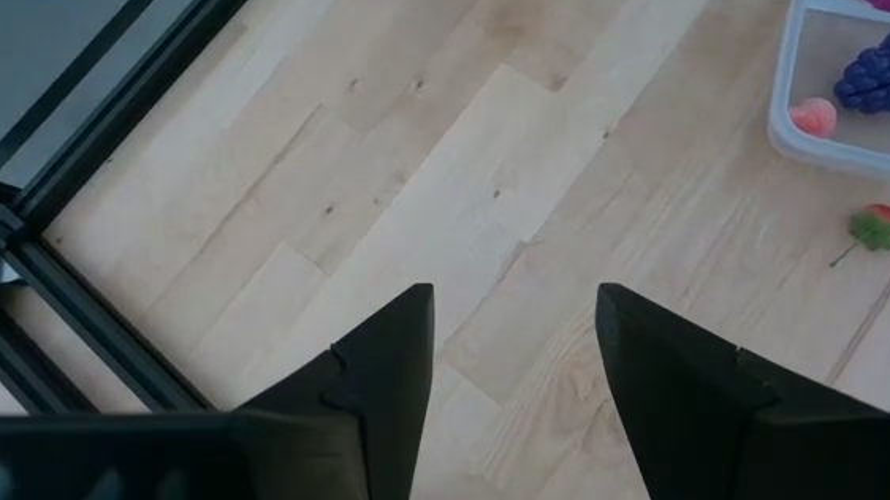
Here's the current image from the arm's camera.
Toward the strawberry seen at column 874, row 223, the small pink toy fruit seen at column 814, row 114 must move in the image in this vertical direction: down.
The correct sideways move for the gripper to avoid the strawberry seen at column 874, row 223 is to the left.
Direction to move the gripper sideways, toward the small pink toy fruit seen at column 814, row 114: right.
